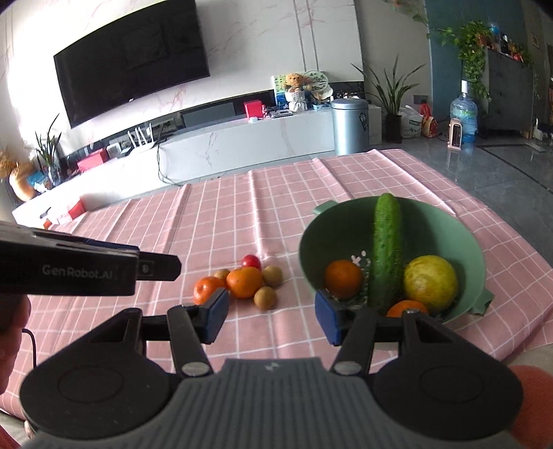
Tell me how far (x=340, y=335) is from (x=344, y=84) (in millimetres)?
2156

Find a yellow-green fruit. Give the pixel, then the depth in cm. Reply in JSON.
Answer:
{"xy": [430, 278], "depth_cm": 22.0}

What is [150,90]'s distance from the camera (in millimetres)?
1505

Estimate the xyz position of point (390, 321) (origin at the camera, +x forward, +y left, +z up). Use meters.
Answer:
(0.086, -0.044, -0.033)

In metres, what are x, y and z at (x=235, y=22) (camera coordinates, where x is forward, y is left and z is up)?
(1.394, 0.262, 1.512)

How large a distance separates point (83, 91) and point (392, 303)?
2.25 meters

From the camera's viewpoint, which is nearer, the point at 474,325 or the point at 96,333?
the point at 96,333

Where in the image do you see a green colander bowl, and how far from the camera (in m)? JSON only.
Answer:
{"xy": [467, 235], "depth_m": 0.227}

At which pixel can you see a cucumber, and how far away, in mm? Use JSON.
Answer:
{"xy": [387, 249], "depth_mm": 260}

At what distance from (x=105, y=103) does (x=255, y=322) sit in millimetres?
2021

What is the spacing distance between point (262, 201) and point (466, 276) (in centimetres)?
38.8

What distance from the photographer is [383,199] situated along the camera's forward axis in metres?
0.29

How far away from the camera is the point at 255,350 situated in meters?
0.26

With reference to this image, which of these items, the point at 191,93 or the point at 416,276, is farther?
the point at 191,93

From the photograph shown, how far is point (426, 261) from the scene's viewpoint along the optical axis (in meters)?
0.23

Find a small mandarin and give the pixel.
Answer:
(207, 288)

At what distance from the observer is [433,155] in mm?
1592

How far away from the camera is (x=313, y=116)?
1.66 m

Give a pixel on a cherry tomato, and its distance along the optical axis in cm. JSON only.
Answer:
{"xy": [251, 261], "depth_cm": 33.8}

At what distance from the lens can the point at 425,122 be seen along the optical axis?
1.84 metres

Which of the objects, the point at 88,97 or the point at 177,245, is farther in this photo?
the point at 88,97

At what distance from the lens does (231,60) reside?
5.150ft
